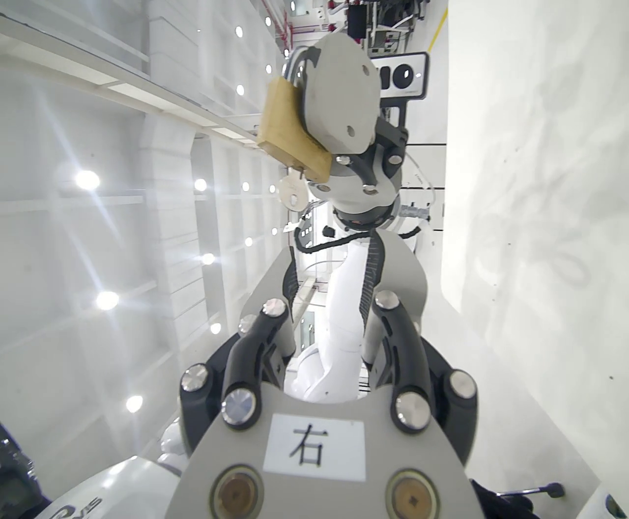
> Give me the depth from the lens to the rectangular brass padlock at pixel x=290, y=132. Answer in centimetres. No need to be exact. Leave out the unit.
12
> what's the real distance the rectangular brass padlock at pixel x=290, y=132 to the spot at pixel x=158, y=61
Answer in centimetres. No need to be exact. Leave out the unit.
460
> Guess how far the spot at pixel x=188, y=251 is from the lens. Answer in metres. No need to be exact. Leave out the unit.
4.12
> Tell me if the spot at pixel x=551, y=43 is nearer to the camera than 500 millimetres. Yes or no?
Yes
